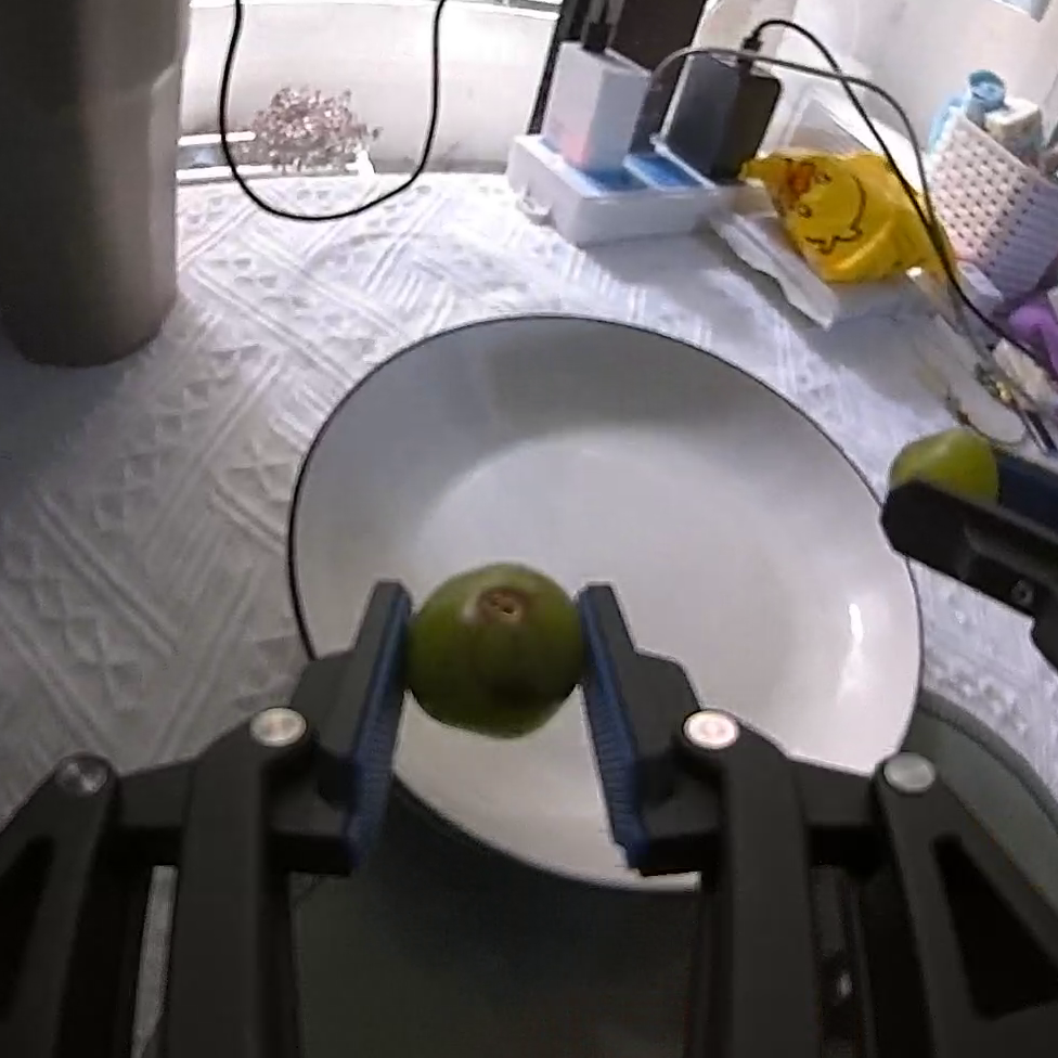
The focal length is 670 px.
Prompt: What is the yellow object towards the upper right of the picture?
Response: It looks like a yellow plastic packet with a cartoon face printed on it.

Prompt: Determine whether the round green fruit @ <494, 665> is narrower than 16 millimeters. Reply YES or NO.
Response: NO

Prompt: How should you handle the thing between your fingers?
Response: Grip gently to avoid bruising it.

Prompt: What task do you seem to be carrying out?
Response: I seem to be moving small green fruits to or from a white plate.

